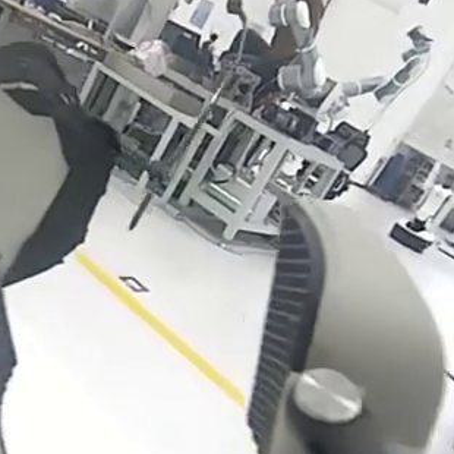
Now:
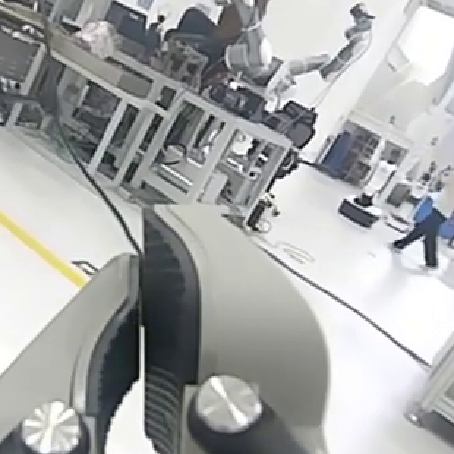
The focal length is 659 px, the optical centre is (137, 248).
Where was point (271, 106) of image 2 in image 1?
[323, 127]
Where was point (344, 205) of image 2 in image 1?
[395, 229]
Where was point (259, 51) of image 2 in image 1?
[313, 72]
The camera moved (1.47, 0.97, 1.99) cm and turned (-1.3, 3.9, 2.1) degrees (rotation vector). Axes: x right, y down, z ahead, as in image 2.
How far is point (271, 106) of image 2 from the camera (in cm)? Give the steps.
Same point in image 1: (323, 127)
Lens distortion: small
With the camera's turn undone = (323, 127) rotated by (1.3, -3.9, -2.1) degrees = (271, 108)
Shift in y = 108 - 106 = 2 px, too small to triangulate
Estimated depth ≈ 469.5 cm
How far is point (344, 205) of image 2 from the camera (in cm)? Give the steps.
Same point in image 1: (395, 229)
Lens distortion: small
With the camera's turn undone = (395, 229) rotated by (1.3, -3.9, -2.1) degrees = (344, 206)
Shift in y = 206 - 205 = 1 px, too small to triangulate
Estimated depth ≈ 653.9 cm
